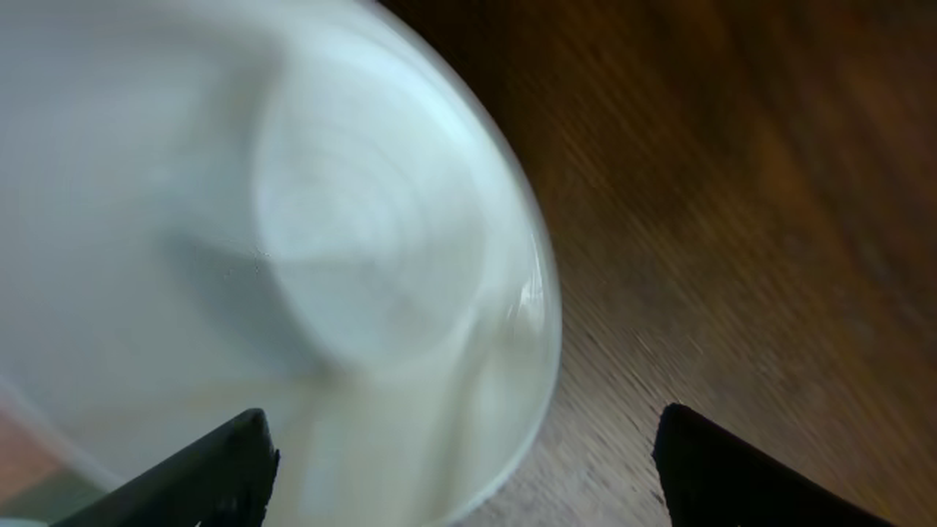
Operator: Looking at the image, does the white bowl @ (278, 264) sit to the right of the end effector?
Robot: no
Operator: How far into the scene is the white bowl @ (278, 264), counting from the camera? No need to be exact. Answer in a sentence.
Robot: The depth is 5 inches.
